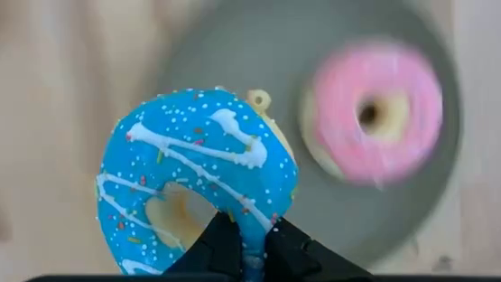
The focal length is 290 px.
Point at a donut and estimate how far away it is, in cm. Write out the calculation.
Position in the image: (370, 121)
Edges: (300, 113), (441, 113)
Apparent span = 441 - 300 = 141 px
Physical span ≈ 9.2 cm
Depth = focal length * physical span / apparent span = 290 * 9.2 / 141 = 18.9 cm
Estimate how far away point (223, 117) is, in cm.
8.6
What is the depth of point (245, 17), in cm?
19.2
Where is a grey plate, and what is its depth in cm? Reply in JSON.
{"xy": [262, 42], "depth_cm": 19.8}
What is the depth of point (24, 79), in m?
0.199
